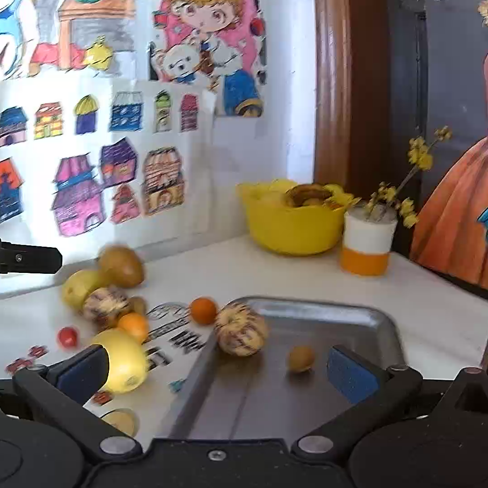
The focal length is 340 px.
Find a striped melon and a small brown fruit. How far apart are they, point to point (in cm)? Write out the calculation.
Striped melon: pixel (242, 328), depth ≈ 29.3 cm
Small brown fruit: pixel (301, 358), depth ≈ 28.6 cm
Offset in the image plane ≈ 5.9 cm
Depth offset = 29.3 - 28.6 = 0.7 cm
Straight-line distance = sqrt(offset in the image plane^2 + depth offset^2) = sqrt(5.9^2 + 0.7^2) = 5.9 cm
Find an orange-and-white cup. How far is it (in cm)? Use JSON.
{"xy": [368, 244], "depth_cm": 44.3}
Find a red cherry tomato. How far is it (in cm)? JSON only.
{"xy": [68, 337], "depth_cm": 31.5}
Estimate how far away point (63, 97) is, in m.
0.34
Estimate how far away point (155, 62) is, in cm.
41.1
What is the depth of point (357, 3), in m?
0.46
